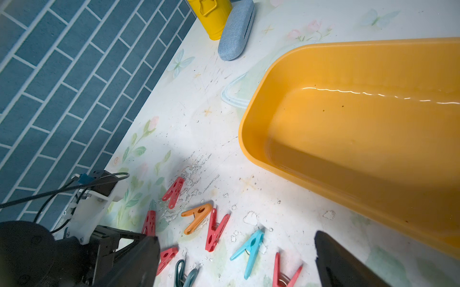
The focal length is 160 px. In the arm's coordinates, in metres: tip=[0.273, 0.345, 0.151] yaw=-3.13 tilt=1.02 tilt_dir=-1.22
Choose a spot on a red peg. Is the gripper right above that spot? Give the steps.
Red peg: pixel (166, 255)
Going straight down, the gripper lands at: (285, 239)
Gap right in the picture ≈ -0.197 m
Gap up in the picture ≈ -0.025 m
Picture right, in the arm's axes = (cos(yaw), sin(yaw)) = (cos(-3.13), sin(-3.13)) = (-1.000, -0.012)
Picture up, in the arm's axes = (-sin(yaw), cos(yaw)) = (0.012, -1.000)
Move = gap right × picture right + gap up × picture up = -0.197 × (-1.000, -0.012) + (-0.025) × (0.012, -1.000) = (0.197, 0.027) m
New position = tip + move = (0.273, 0.345) + (0.197, 0.027) = (0.470, 0.372) m
Length of the move = √(0.197² + 0.027²) = 0.199 m
Lined up (within 0.02 m)? 0.199 ≥ 0.02, so no
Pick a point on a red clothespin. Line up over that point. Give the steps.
Red clothespin: pixel (214, 230)
Going straight down, the gripper lands at: (285, 239)
Gap right in the picture ≈ -0.103 m
Gap up in the picture ≈ 0.010 m
Picture right, in the arm's axes = (cos(yaw), sin(yaw)) = (cos(-3.13), sin(-3.13)) = (-1.000, -0.012)
Picture up, in the arm's axes = (-sin(yaw), cos(yaw)) = (0.012, -1.000)
Move = gap right × picture right + gap up × picture up = -0.103 × (-1.000, -0.012) + 0.010 × (0.012, -1.000) = (0.103, -0.009) m
New position = tip + move = (0.273, 0.345) + (0.103, -0.009) = (0.376, 0.336) m
Length of the move = √(0.103² + (-0.009)²) = 0.103 m
Lined up already (within 0.02 m)? 0.103 ≥ 0.02, so no
